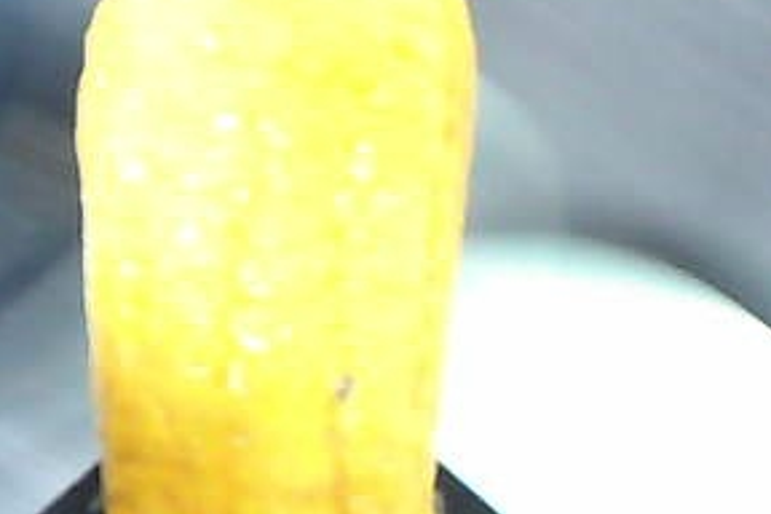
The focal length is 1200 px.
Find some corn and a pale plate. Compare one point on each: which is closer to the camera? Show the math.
Corn: at (274, 392), depth ≈ 10.0 cm
Pale plate: at (729, 477), depth ≈ 34.0 cm
Comparison: 10.0 < 34.0
Closer: corn
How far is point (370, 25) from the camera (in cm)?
10.3
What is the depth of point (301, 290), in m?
0.100
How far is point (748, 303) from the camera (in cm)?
34.9
